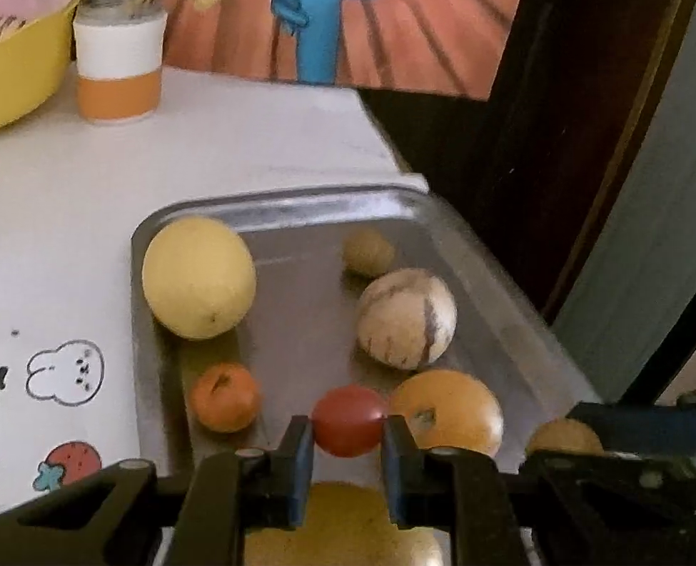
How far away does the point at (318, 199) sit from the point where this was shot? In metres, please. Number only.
0.341
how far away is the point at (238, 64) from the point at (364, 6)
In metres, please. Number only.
0.214
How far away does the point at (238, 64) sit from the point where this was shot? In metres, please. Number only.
0.760
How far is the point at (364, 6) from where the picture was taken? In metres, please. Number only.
0.738
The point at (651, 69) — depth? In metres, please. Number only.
0.667
